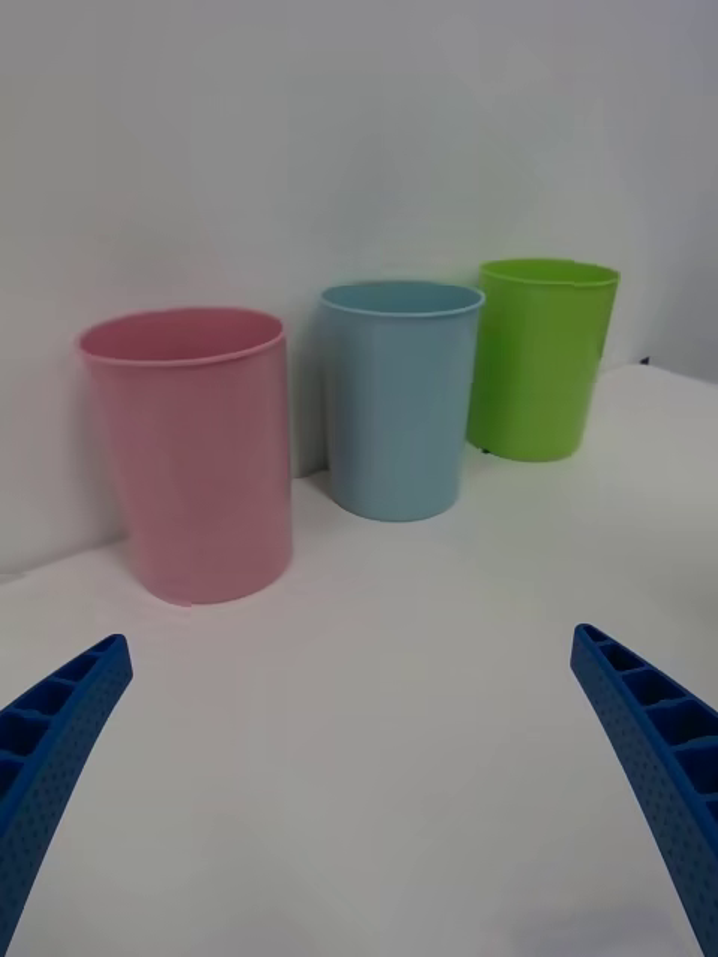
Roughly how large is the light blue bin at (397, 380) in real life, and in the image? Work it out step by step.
Actual size ~ 26.3 cm
Edge pixels: (403, 281), (403, 519)
Size in the image = 519 - 281 = 238 px
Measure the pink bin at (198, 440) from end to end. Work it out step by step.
Actual size ~ 26.6 cm
Edge pixels: (178, 310), (214, 601)
Size in the image = sqrt((214 - 178)**2 + (601 - 310)**2) = 293 px
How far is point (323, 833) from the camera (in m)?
0.346
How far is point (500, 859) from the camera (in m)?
0.329
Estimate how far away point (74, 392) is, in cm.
53.3
